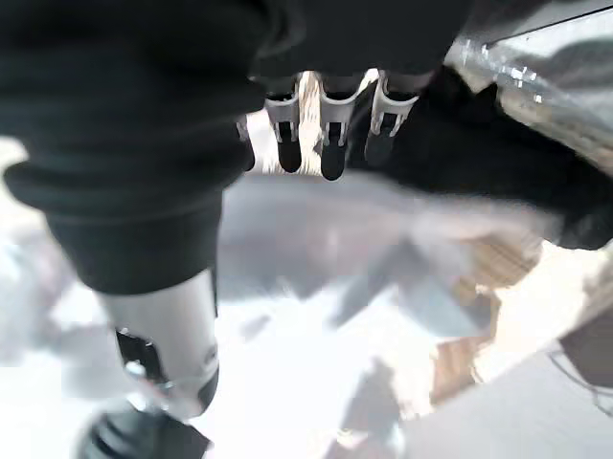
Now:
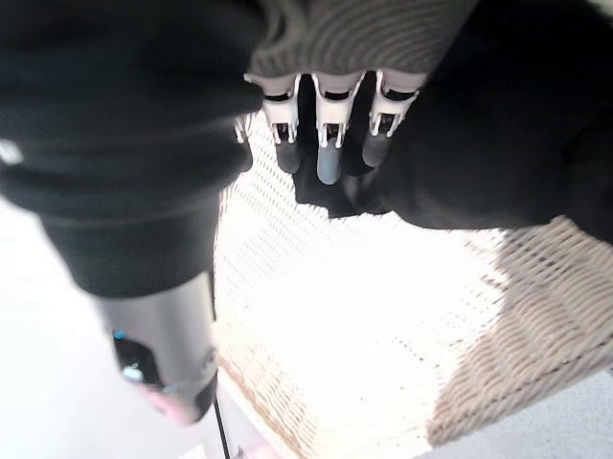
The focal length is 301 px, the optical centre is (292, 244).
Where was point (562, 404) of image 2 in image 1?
[555, 393]
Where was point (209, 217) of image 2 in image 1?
on the gripper
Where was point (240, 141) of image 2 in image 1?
on the gripper
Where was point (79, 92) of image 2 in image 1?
on the gripper
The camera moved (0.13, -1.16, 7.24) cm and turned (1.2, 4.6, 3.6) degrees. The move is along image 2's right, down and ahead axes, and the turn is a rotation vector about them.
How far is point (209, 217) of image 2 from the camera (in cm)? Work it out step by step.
In image 1: it moves with the camera, so can't triangulate
Depth by eye ≈ 7.2 cm
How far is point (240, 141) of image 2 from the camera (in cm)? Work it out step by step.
In image 1: it moves with the camera, so can't triangulate
Depth by eye ≈ 7.2 cm
